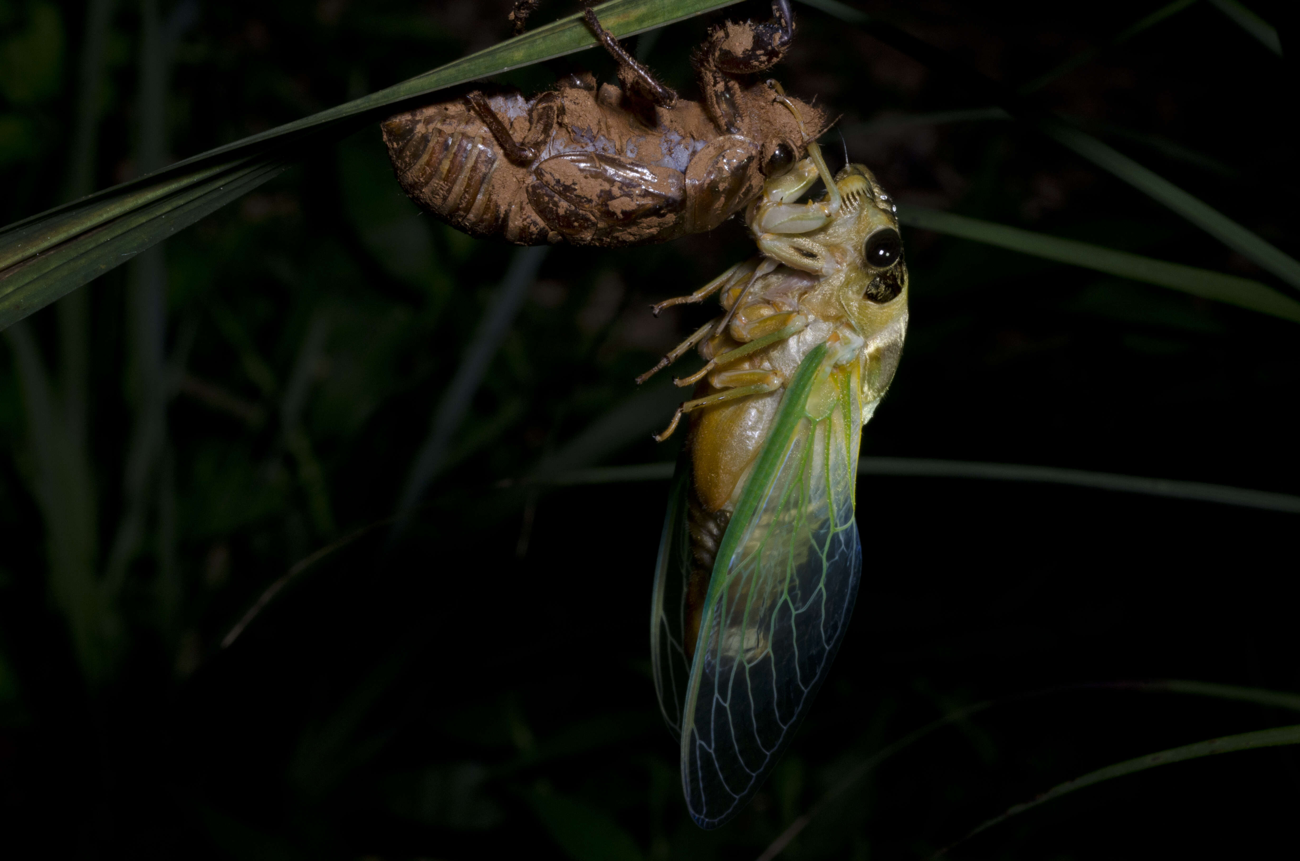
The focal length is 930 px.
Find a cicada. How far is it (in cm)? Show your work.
Position in the image: (771, 476)
Edges: (703, 825), (818, 154)
Size in the image = sqrt((818 - 703)^2 + (825 - 154)^2) = 681 px
Real size: about 5.3 cm
Distance from the camera = focal length * real size / size in the image = 930 * 5.3 / 681 = 7.2 cm
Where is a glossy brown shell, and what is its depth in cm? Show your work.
Position in the image: (585, 167)
Edges: (394, 167), (800, 151)
Size in the image = sqrt((800 - 394)^2 + (167 - 151)^2) = 406 px
Real size: about 2.4 cm
Distance from the camera = focal length * real size / size in the image = 930 * 2.4 / 406 = 5.5 cm
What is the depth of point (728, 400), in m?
0.07
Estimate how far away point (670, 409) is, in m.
0.10
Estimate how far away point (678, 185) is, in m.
0.06
